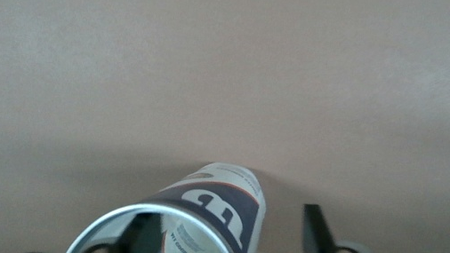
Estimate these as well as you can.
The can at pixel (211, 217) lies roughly 2 cm from the fingertips.
